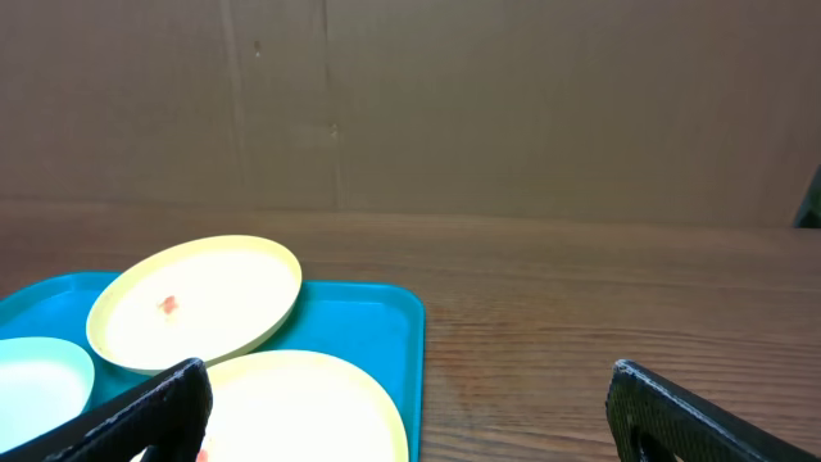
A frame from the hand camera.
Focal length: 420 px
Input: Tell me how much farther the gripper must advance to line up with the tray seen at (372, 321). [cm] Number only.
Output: 25.5
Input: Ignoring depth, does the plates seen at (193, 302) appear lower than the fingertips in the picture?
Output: no
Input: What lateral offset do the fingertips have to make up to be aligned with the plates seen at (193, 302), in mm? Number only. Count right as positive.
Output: -215
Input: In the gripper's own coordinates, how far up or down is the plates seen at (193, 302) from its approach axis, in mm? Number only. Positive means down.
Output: 166
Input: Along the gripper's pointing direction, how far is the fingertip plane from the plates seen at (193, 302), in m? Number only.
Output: 0.272
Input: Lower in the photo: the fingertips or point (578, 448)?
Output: point (578, 448)
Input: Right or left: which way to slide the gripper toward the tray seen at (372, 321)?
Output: left
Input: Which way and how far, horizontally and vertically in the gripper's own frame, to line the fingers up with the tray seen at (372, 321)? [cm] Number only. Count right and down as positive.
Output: (-3.4, 17.5)
